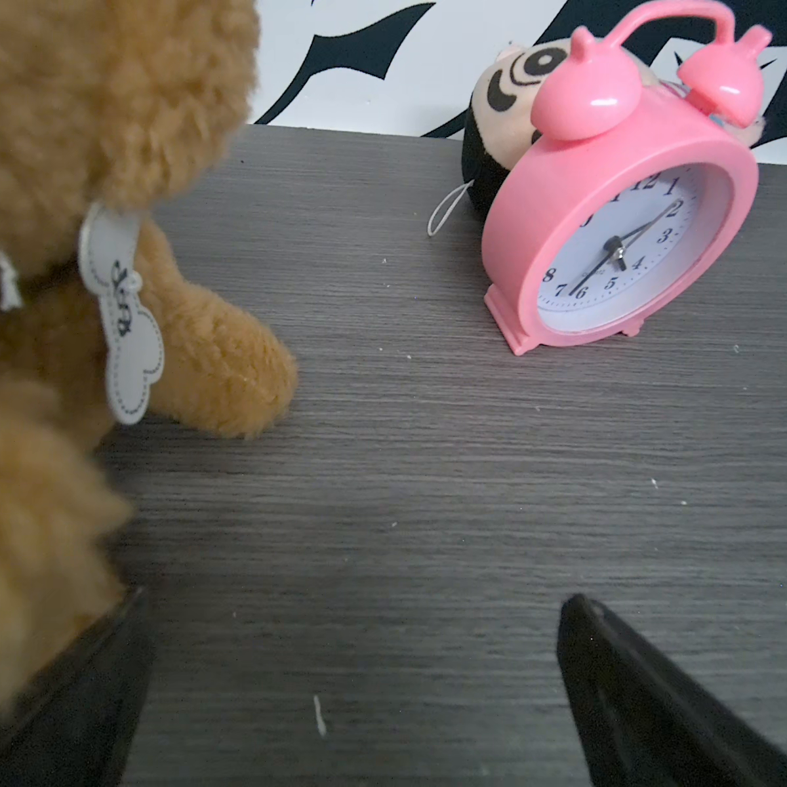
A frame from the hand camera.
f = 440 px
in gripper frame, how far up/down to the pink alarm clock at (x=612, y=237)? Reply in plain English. In the gripper's frame, the vertical correction needed to align with the pink alarm clock at (x=612, y=237) is 2.1 in up.
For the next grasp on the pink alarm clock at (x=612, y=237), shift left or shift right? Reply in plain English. To reach the pink alarm clock at (x=612, y=237), the hand has to go right.
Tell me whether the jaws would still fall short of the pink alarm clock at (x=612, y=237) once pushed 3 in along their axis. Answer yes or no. Yes
